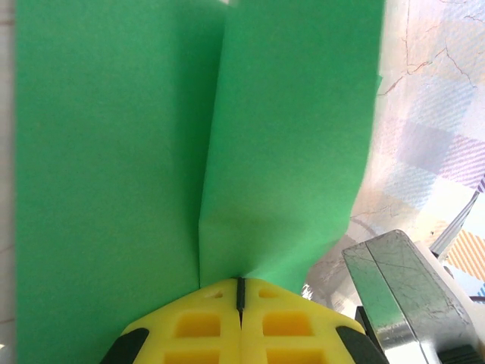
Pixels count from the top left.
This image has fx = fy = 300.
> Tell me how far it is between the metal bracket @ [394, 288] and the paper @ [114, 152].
The actual distance between the metal bracket @ [394, 288] and the paper @ [114, 152] is close to 85 millimeters.
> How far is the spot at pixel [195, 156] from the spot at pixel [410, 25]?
The direct distance between the spot at pixel [195, 156] and the spot at pixel [410, 25] works out to 92 millimeters.
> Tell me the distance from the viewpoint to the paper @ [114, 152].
Seen from the camera, the paper @ [114, 152] lies at a depth of 49 millimeters.
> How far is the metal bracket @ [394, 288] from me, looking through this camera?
The camera is separated from the metal bracket @ [394, 288] by 87 millimeters.
